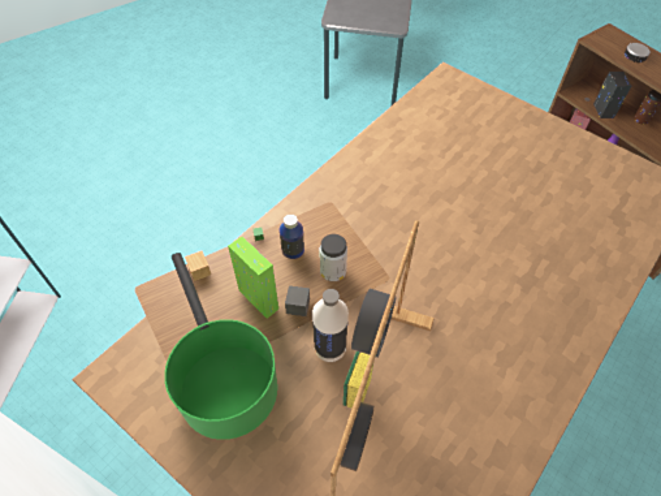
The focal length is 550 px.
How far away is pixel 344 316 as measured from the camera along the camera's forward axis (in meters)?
1.03

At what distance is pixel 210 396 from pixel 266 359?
0.426 feet

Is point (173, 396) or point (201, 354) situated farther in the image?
point (201, 354)

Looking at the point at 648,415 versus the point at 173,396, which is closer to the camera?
the point at 173,396

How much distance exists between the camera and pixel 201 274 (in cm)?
125.5

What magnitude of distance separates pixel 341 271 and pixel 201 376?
373 mm

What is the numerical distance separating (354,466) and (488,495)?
38.9 cm

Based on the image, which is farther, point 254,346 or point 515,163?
point 515,163

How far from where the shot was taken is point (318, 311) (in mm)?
1031

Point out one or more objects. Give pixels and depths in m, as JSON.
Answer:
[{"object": "block", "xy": [297, 301], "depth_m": 1.181}, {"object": "bottle", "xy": [292, 237], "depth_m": 1.237}]

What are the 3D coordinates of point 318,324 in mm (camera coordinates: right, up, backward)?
(-23, -146, -1036)

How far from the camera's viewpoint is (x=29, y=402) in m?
2.06

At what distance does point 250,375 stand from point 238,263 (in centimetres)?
23.0

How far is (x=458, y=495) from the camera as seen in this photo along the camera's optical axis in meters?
0.99

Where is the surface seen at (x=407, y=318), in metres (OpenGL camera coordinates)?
(0.171, -0.156, -1.197)

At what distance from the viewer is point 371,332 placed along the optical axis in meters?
0.90

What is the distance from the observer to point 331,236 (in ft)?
3.95

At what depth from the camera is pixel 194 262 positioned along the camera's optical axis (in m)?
1.25
